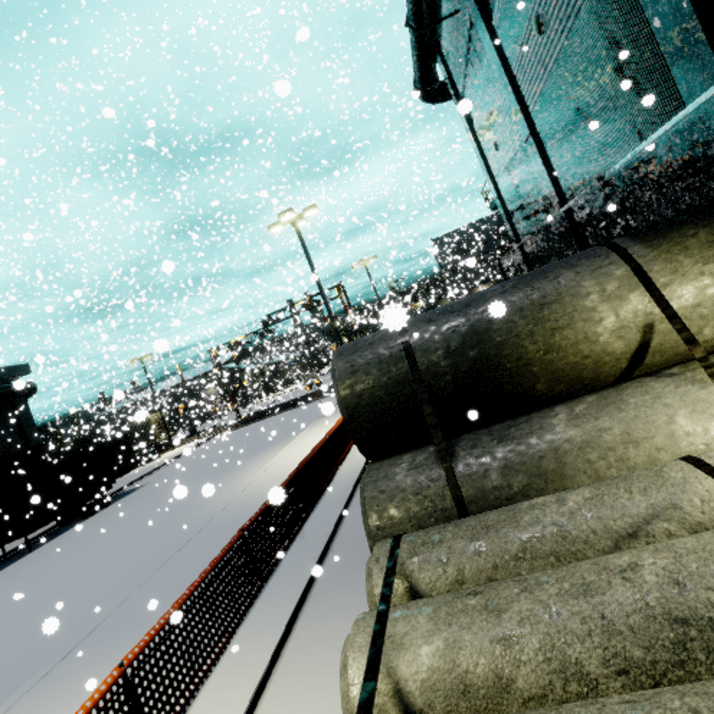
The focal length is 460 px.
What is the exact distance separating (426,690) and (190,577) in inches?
355

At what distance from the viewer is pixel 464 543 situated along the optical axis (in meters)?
4.04

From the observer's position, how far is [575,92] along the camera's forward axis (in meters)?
10.5

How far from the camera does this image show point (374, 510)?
6112 mm

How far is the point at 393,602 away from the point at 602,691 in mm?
1683

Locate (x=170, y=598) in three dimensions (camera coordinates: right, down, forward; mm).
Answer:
(-3908, 4981, 9619)

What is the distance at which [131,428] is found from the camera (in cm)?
4716

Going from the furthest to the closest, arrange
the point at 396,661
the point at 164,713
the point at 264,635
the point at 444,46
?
the point at 444,46 > the point at 264,635 > the point at 164,713 > the point at 396,661

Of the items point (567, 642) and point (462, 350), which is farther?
point (462, 350)

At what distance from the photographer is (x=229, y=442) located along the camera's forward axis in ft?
117

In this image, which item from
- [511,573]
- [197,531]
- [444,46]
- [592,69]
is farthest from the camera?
[444,46]

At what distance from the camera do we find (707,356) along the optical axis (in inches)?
218

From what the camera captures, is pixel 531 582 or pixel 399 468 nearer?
pixel 531 582

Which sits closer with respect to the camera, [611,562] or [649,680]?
[649,680]

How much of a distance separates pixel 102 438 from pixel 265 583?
47072 mm

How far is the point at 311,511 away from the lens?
11.6 metres

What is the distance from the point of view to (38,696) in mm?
7643

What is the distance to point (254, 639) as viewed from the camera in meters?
6.99

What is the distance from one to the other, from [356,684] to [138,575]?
12082 millimetres

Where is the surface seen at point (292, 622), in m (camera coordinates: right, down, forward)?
(-1.02, 4.05, 7.27)

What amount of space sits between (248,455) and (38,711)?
18.9 metres

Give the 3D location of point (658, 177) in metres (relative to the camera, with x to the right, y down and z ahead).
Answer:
(5.56, -3.35, 8.79)

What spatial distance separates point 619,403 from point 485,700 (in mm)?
4145
